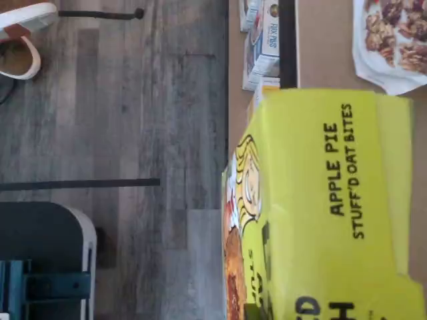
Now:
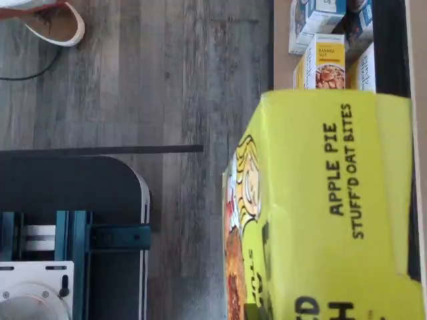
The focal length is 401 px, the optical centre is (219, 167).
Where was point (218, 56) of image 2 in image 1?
[176, 90]
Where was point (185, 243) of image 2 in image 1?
[141, 278]
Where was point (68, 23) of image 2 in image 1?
[23, 57]
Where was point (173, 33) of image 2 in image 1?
[130, 67]
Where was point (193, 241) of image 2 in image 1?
[148, 276]
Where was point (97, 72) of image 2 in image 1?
[53, 105]
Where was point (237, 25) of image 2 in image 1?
[194, 59]
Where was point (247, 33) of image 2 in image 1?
[204, 67]
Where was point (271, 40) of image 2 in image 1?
[227, 75]
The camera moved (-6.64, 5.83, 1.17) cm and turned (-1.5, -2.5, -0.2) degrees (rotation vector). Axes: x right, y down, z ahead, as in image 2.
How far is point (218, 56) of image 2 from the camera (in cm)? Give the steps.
Same point in image 1: (176, 90)
Lens distortion: small
Without the rotation = (176, 90) rotated by (1.5, 2.5, 0.2) degrees = (194, 79)
Parallax in x = 194 - 218 = -24 px
Pixels from centre = 194 - 219 = -25 px
Depth = (focal length * move right - pixels from centre * move ahead) / parallax = (401 * (-6.64) - (-25) * 1.17) / (-24) = (-2662.64 - (-29.25)) / (-24) = -2633.39 / (-24) = 109.7 cm
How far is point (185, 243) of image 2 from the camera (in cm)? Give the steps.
Same point in image 1: (141, 278)
Lens distortion: small
Without the rotation = (141, 278) rotated by (1.5, 2.5, 0.2) degrees = (159, 266)
Parallax in x = 159 - 185 = -26 px
Pixels from centre = 159 - 219 = -60 px
Depth = (focal length * move right - pixels from centre * move ahead) / parallax = (401 * (-6.64) - (-60) * 1.17) / (-26) = (-2662.64 - (-70.2)) / (-26) = -2592.44 / (-26) = 99.7 cm
